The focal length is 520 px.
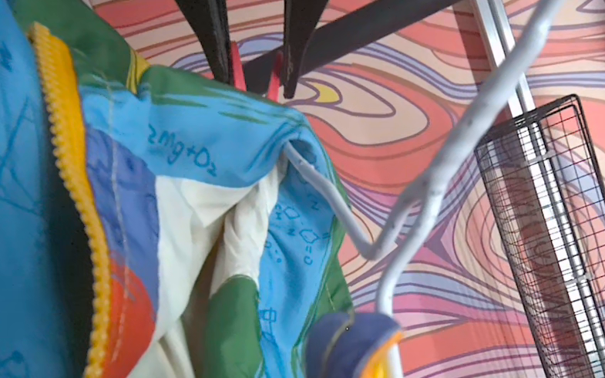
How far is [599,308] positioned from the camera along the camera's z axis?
60.8 cm

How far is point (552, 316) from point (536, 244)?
0.305ft

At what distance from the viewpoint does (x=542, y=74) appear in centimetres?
64.4

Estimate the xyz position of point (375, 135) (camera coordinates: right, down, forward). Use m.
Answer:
(0.100, -0.062, 0.689)

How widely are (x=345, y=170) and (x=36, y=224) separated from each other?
580 mm

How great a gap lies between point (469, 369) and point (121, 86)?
598 mm

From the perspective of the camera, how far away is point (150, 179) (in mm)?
181

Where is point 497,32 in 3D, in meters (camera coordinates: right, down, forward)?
(0.237, -0.172, 0.626)

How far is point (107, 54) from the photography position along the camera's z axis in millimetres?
205

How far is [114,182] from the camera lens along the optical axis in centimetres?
15.3

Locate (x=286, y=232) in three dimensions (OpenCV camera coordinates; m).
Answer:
(-0.005, 0.018, 0.224)

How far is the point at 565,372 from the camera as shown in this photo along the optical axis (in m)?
0.614

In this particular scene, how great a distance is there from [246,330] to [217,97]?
0.080 meters

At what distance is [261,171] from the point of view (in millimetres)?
212

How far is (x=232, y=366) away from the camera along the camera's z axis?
0.167m

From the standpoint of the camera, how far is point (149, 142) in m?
0.187
